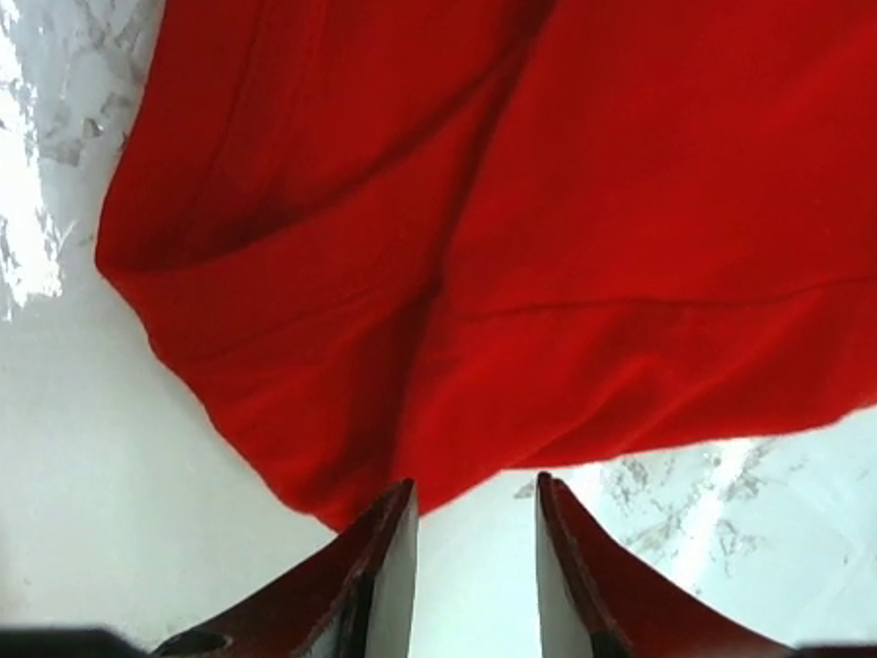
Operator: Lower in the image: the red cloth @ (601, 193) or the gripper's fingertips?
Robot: The gripper's fingertips
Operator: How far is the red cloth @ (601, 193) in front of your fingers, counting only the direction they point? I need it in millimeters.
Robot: 66 millimetres
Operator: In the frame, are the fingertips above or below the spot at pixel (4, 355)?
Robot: Below
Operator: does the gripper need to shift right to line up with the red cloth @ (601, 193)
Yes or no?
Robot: Yes
